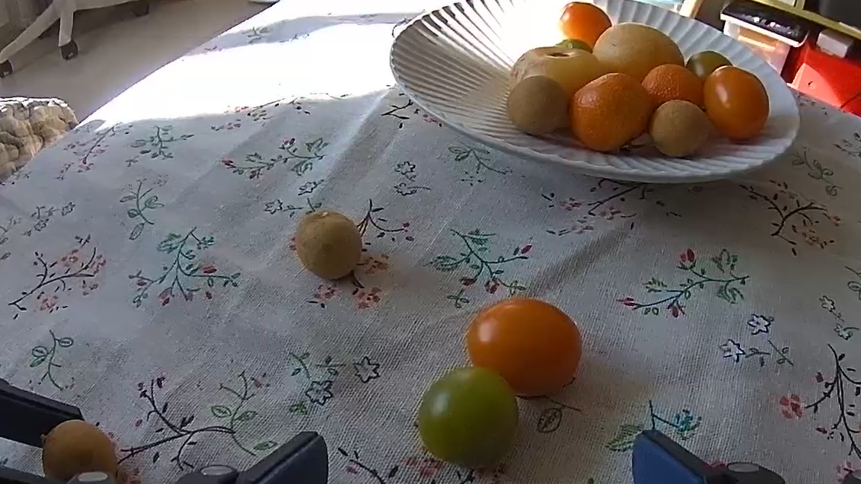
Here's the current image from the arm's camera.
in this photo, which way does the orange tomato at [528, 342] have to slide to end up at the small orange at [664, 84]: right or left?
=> right
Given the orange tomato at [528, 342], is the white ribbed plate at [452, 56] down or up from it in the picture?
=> up
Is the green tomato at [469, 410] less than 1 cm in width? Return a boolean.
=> false
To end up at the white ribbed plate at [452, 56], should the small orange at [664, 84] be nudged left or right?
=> left
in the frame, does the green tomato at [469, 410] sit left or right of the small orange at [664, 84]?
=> left
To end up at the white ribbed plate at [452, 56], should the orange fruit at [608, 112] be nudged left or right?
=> left
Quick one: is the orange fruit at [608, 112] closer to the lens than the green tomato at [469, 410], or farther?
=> farther
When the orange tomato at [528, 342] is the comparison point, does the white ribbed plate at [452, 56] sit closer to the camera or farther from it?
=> farther
